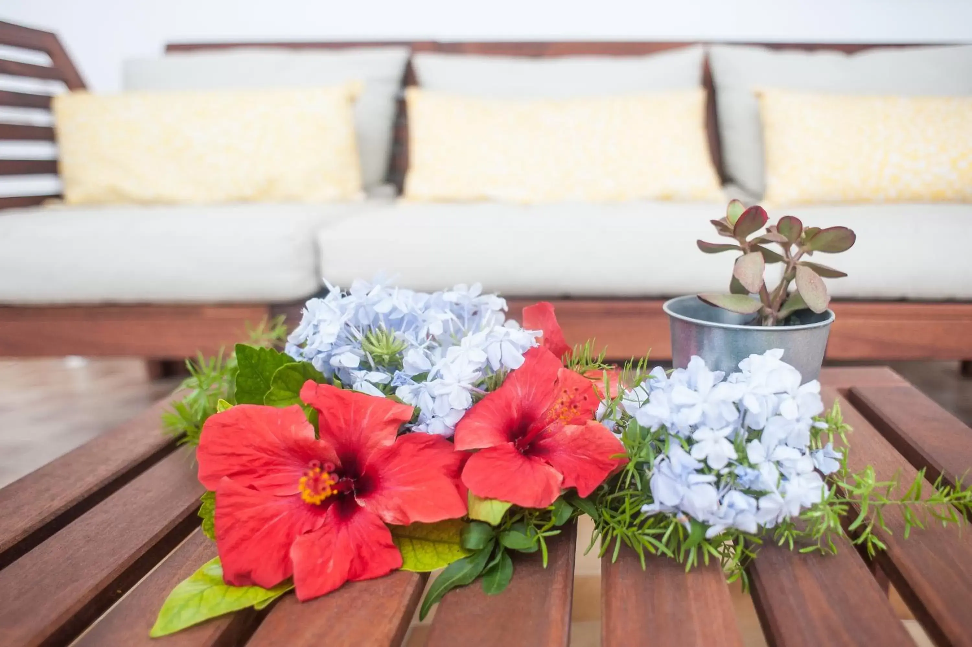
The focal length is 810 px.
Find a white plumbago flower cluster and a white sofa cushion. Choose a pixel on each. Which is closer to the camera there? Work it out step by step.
White plumbago flower cluster: pixel (411, 345), depth ≈ 45.3 cm
White sofa cushion: pixel (294, 76), depth ≈ 138.9 cm
Depths: 45.3 < 138.9
Closer to the camera: white plumbago flower cluster
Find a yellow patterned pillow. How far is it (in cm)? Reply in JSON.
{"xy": [559, 149], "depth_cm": 122.3}
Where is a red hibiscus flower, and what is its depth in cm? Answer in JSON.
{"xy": [322, 488], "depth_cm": 38.2}
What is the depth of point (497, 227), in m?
0.999
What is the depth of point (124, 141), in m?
1.243
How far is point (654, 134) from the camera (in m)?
1.230
